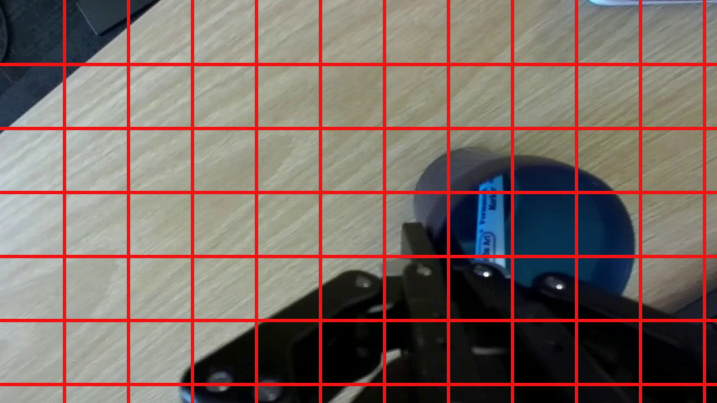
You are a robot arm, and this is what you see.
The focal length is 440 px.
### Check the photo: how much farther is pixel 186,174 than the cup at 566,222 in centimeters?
6.3 cm

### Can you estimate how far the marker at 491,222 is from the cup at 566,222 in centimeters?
3.1 cm

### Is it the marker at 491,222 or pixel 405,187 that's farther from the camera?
pixel 405,187

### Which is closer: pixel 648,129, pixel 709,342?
pixel 709,342

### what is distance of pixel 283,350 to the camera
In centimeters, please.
9.3 cm

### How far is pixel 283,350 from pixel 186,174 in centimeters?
17.9 cm

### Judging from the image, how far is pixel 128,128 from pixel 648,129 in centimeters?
28.0 cm

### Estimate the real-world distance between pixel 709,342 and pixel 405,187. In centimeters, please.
16.1 cm

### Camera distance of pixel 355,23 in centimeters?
21.9 cm

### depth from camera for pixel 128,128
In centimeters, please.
23.7 cm

